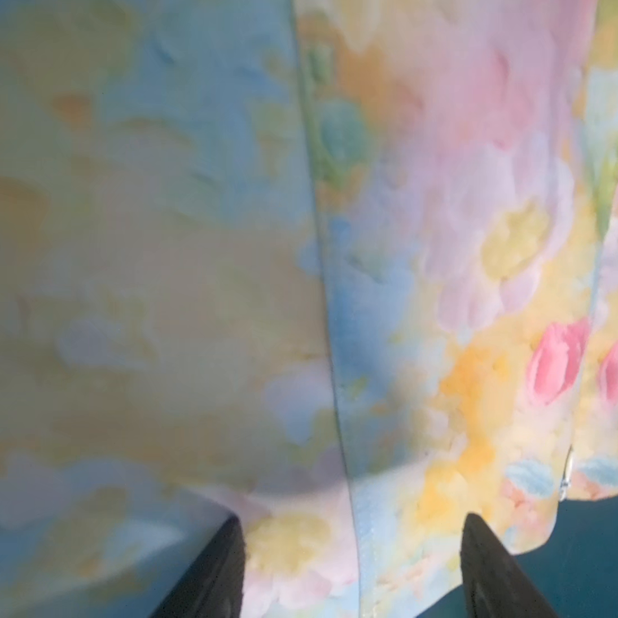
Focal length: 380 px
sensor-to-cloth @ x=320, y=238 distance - 0.078m
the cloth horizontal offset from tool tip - 0.007m left
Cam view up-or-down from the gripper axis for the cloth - up
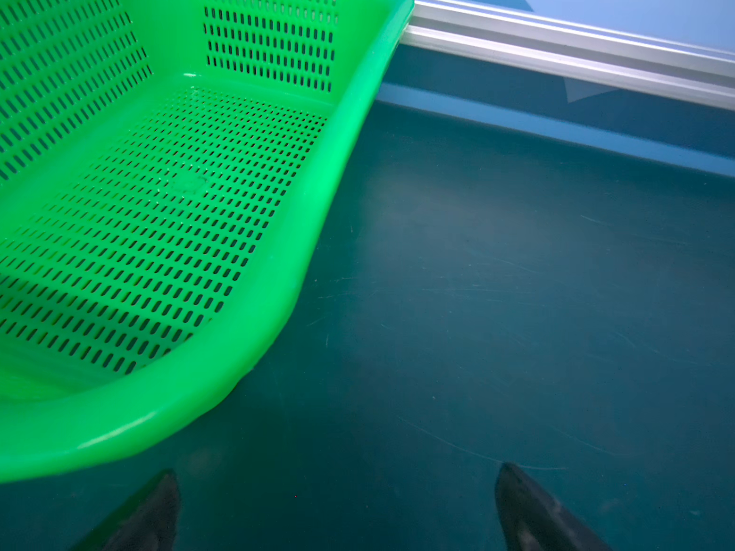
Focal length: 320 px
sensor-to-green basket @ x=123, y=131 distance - 0.280m
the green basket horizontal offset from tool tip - 0.190m left
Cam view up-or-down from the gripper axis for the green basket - up
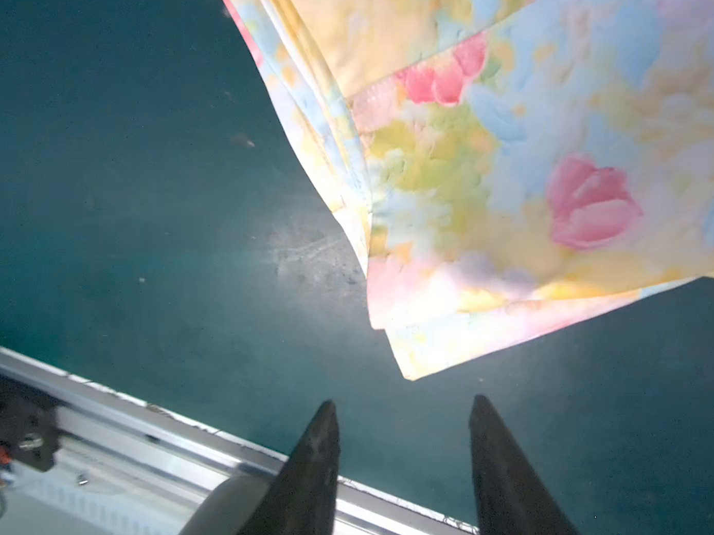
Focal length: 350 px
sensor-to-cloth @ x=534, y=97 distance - 0.135m
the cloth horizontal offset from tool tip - 0.049m right
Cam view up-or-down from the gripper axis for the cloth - up
